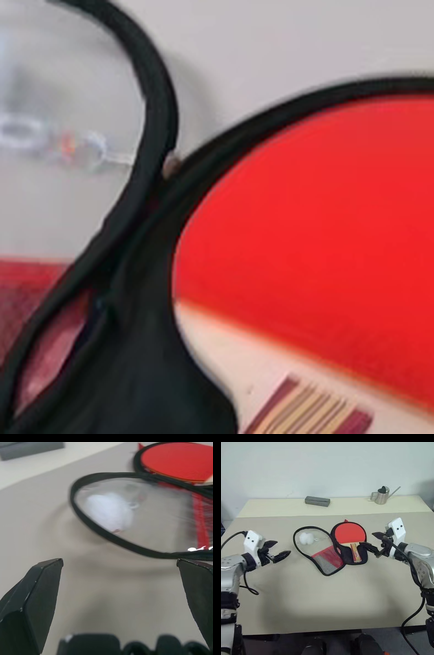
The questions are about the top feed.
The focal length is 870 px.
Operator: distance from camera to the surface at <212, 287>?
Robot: 26.9 cm
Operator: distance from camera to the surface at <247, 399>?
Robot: 23.2 cm
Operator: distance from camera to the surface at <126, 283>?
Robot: 27.0 cm
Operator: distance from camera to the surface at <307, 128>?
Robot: 32.8 cm
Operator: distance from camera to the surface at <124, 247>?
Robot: 28.4 cm
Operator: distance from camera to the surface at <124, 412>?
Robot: 23.5 cm
